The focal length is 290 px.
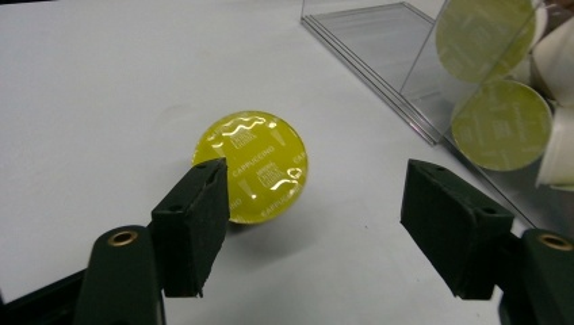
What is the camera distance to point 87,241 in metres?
0.160

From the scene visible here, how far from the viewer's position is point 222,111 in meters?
0.239

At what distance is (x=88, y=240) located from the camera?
161mm
